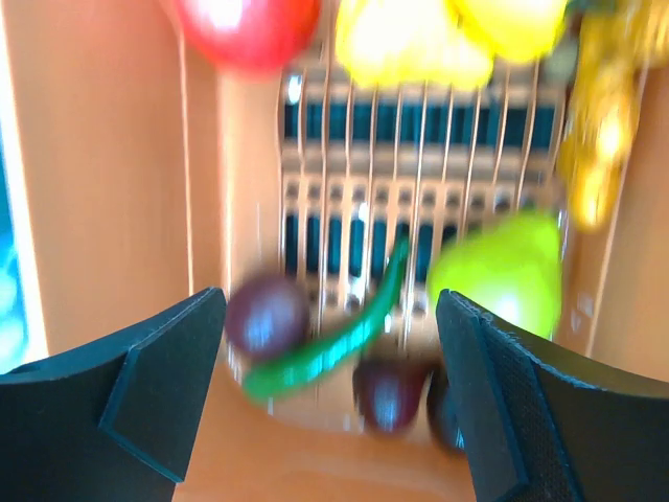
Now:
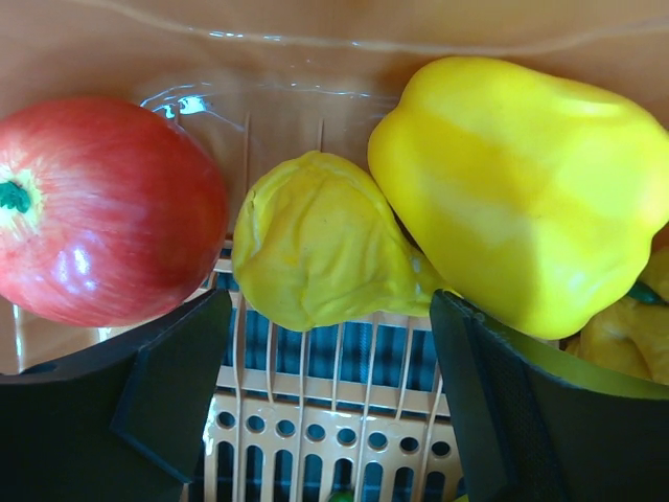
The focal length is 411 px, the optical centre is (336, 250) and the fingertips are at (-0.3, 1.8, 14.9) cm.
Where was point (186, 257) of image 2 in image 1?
[308, 16]
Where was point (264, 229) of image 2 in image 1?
out of view
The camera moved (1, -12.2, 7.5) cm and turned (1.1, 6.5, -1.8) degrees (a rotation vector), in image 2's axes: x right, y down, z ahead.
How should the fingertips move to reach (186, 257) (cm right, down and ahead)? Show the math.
In image 1: (308, 16)
Lens distortion: small
With the camera's turn undone = (308, 16) rotated by (-1.1, -6.5, 1.8) degrees = (268, 22)
Parallax in y = 22 - 257 = -235 px
Pixels from centre = 22 - 250 = -228 px
Depth = (focal length * move down - pixels from centre * move ahead) / parallax = (411 * (-12.2) - (-228) * 7.5) / (-235) = (-5014.2 - (-1710)) / (-235) = -3304.2 / (-235) = 14.1 cm
Right of the camera = (x - centre x) * depth / focal length = (186 - 336) * 14.1 / 411 = -5.1 cm
Down from the camera = (y - centre y) * depth / focal length = (257 - 250) * 14.1 / 411 = 0.2 cm
Offset = (right, down, depth) - fingertips = (-5.1, 0.2, 14.1) - (-0.3, 1.8, 14.9) = (-4.8, -1.6, -0.8) cm
Would closing now pinch that exact spot? maybe
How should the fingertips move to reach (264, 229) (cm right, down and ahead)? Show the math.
In image 1: out of view, so can't triangulate
Depth ≈ 13.8 cm
Right of the camera = (x - centre x) * depth / focal length = (264 - 336) * 13.8 / 411 = -2.4 cm
Down from the camera = (y - centre y) * depth / focal length = (229 - 250) * 13.8 / 411 = -0.7 cm
Offset = (right, down, depth) - fingertips = (-2.4, -0.7, 13.8) - (-0.3, 1.8, 14.9) = (-2.1, -2.5, -1.1) cm
Would closing now pinch that exact spot? no
